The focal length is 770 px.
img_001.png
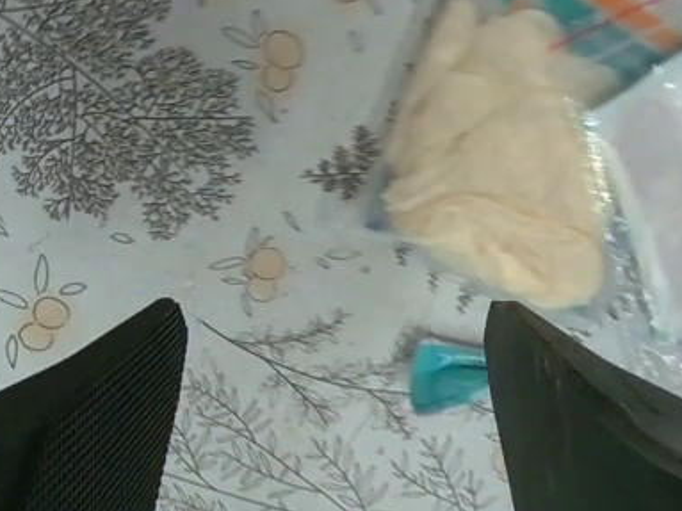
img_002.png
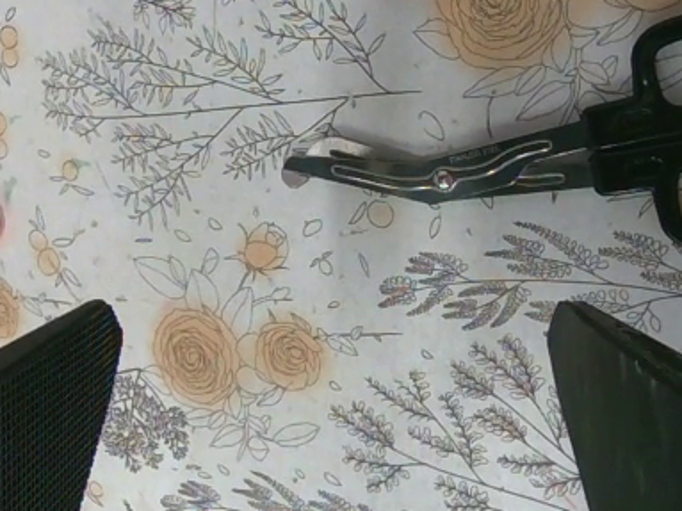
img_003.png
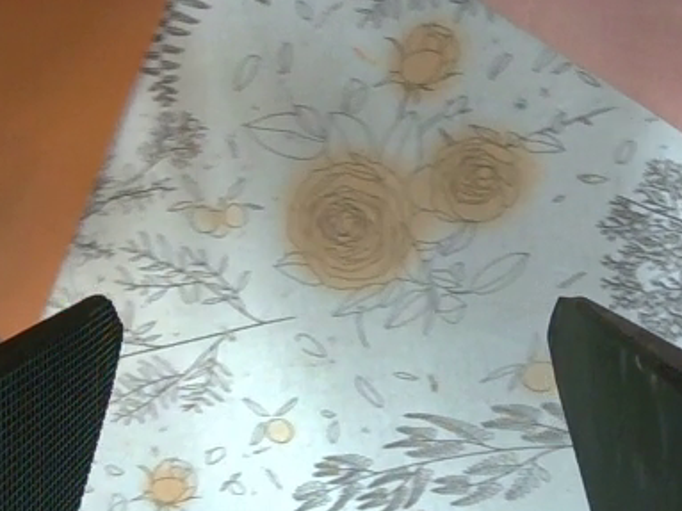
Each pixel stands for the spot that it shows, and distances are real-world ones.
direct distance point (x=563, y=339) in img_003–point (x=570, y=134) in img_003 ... 3.9 in
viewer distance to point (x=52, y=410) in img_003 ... 4.6 in
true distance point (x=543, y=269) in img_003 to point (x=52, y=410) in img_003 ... 6.4 in
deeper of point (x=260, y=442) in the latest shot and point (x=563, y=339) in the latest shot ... point (x=260, y=442) in the latest shot
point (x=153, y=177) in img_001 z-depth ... 8.2 in
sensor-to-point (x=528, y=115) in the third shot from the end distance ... 8.7 in
